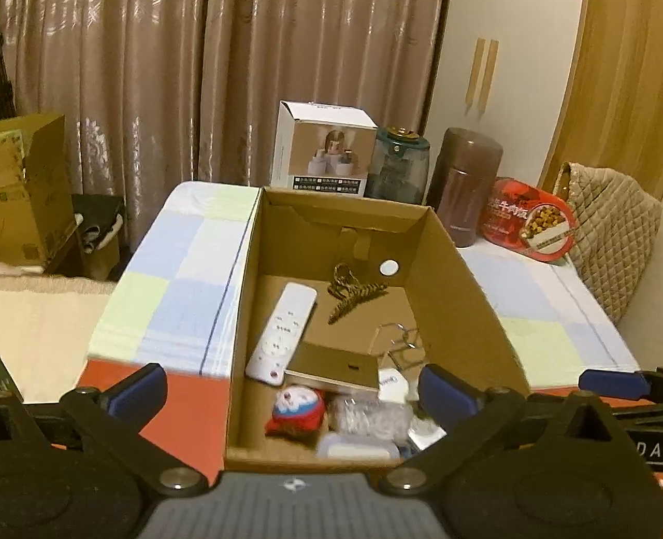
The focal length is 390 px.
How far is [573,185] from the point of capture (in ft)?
2.299

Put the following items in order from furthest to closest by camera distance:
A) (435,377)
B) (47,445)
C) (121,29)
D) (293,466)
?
(121,29) → (293,466) → (435,377) → (47,445)

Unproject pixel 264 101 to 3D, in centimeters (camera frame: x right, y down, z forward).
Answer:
(-24.8, -65.1, 138.2)

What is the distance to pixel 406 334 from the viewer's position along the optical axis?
46.9 centimetres

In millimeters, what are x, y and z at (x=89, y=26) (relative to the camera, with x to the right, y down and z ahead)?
(-913, -961, 1064)

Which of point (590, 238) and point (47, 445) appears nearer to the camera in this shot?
point (47, 445)

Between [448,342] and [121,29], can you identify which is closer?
[448,342]

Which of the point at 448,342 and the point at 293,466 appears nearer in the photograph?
the point at 293,466

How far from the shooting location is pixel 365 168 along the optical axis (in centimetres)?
60.2

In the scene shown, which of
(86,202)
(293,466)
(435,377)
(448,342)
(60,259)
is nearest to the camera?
(435,377)

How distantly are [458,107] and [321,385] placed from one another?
3.719 feet

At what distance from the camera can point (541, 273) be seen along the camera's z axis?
2.158ft

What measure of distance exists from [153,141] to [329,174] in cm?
117.2

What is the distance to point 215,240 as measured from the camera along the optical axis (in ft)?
1.842

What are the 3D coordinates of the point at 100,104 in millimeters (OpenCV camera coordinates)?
(-926, -685, 1273)

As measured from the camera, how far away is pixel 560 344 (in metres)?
0.500

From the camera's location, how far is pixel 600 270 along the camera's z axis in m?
0.825

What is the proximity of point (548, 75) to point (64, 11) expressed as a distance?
5.542ft

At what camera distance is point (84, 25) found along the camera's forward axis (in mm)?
1059

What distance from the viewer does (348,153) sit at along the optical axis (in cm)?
57.7

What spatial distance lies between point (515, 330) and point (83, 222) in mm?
1459

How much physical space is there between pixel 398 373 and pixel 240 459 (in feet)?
0.814

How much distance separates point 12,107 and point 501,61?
1932 mm
